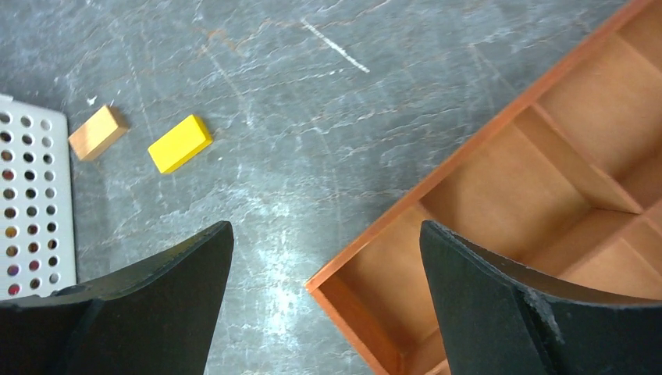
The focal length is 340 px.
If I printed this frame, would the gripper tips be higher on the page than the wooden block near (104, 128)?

no

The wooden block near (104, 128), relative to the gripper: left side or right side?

left

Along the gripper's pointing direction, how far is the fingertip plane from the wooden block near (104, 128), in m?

0.142 metres

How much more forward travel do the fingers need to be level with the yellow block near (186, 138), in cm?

12.2 centimetres

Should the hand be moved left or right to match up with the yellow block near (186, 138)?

left

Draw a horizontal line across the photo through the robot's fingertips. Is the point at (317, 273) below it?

yes

